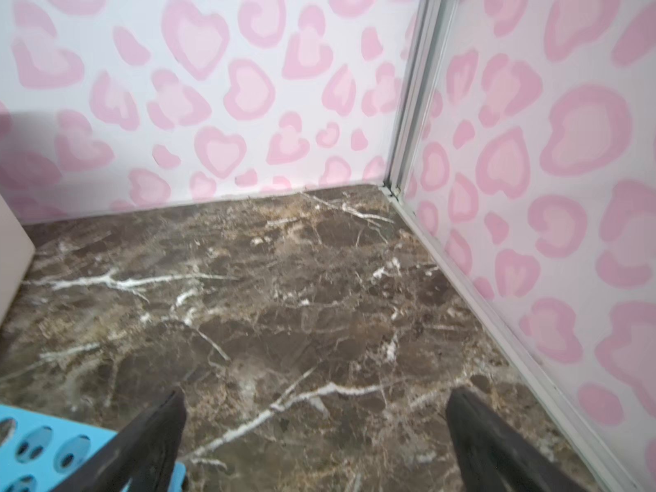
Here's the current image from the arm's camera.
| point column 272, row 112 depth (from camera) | 396 mm |
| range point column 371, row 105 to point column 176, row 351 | 407 mm |
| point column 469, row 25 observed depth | 344 mm |
